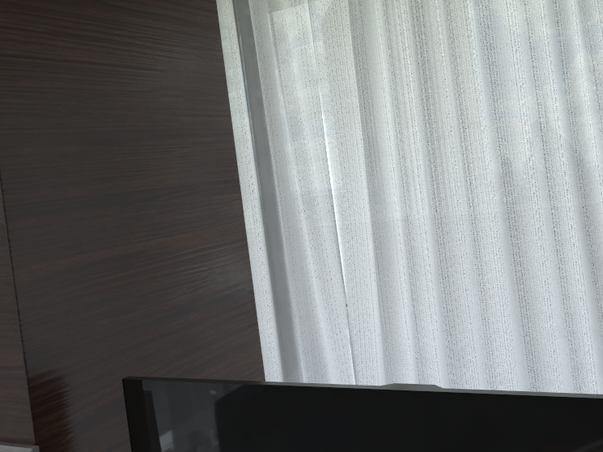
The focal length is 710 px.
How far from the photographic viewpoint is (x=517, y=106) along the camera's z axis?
2361 millimetres

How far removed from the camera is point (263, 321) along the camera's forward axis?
2949 millimetres

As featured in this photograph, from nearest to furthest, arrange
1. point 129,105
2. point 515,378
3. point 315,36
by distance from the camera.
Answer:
point 129,105, point 515,378, point 315,36

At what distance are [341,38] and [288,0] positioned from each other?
0.27 metres

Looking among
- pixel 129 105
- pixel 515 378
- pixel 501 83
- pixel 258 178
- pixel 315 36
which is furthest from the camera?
pixel 258 178

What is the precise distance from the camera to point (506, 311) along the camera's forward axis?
248 cm

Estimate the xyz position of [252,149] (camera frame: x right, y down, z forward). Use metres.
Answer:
(-0.20, -0.31, 2.90)

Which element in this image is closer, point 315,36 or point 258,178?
point 315,36

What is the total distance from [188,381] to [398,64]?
154cm

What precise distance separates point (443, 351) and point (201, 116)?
125cm

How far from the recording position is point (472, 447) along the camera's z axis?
44.2 inches

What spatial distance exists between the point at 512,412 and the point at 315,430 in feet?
1.14

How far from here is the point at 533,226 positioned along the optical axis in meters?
2.39

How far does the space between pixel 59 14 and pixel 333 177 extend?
1.38 m

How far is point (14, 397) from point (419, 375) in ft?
5.14

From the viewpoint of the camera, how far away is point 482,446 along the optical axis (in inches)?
43.8

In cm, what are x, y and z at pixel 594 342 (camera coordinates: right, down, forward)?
(95, 37, 233)

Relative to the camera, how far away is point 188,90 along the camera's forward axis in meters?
1.87

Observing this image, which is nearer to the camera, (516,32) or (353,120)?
(516,32)

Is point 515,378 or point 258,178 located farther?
point 258,178

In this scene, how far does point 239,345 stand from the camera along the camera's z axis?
1.99 meters

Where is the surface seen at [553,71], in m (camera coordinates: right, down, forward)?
(0.82, -0.50, 2.29)

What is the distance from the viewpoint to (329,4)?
261 centimetres
